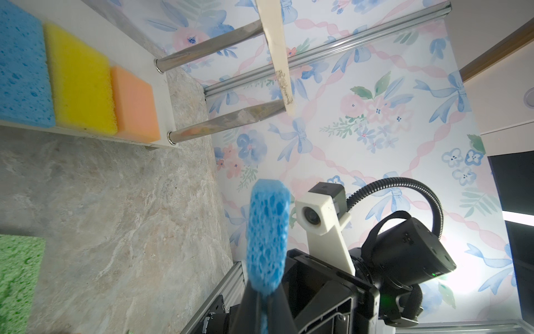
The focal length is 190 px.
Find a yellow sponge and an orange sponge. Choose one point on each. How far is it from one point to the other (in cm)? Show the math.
Yellow sponge: at (78, 66), depth ≈ 24.5 cm
Orange sponge: at (136, 114), depth ≈ 30.7 cm
Offset in the image plane ≈ 5.2 cm
Depth offset = 30.7 − 24.5 = 6.2 cm
Total distance = √(offset in the image plane² + depth offset²) = √(5.2² + 6.2²) = 8.1 cm
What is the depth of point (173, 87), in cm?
59.3
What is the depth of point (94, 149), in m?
0.325
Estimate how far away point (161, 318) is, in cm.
38.8
